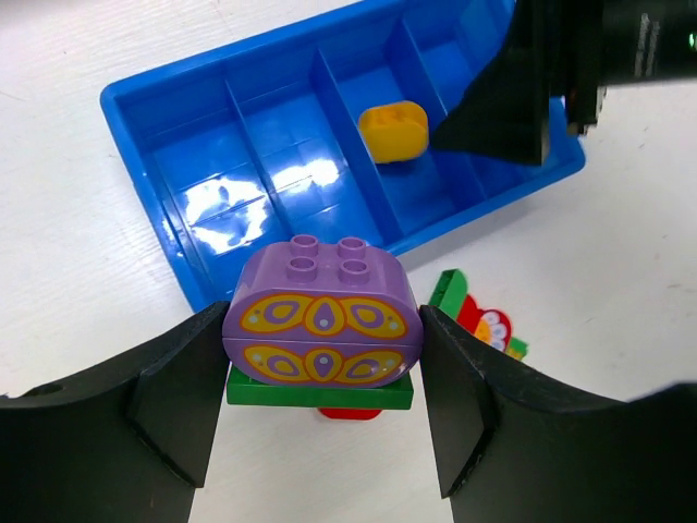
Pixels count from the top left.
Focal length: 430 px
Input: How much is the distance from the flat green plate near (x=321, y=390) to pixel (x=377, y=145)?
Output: Just about 11.2 inches.
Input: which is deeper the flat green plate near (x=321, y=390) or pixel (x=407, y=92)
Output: Probably pixel (x=407, y=92).
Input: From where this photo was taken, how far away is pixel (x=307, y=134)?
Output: Its depth is about 16.0 inches.
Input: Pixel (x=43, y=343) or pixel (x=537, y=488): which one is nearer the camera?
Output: The closer one is pixel (x=537, y=488).
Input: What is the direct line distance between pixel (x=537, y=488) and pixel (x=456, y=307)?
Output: Roughly 13.4 inches.
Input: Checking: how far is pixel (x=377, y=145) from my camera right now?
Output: Maybe 15.0 inches.
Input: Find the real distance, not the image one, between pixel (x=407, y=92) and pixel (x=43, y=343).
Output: Best guess: 15.7 inches.
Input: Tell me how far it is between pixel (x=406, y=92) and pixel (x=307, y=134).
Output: They're about 4.2 inches apart.
